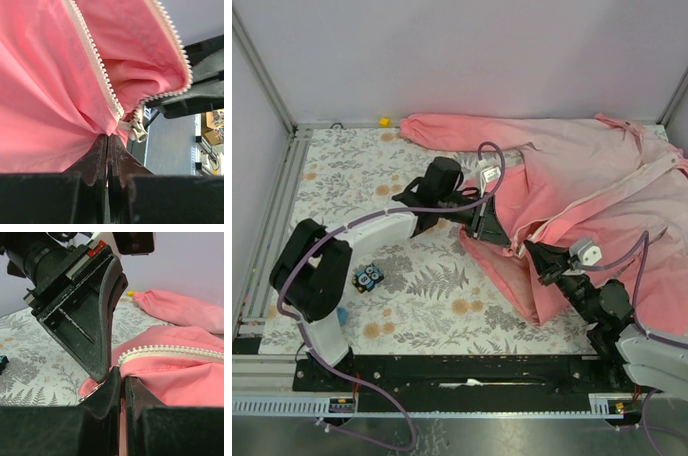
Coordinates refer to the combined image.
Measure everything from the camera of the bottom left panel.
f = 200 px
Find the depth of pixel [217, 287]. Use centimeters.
57.1 cm.
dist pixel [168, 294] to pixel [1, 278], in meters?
0.576 m.
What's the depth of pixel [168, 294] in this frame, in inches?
25.0 in.
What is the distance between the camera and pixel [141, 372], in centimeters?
11.6 cm.
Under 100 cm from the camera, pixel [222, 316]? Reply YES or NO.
YES.
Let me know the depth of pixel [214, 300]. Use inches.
23.3 in.
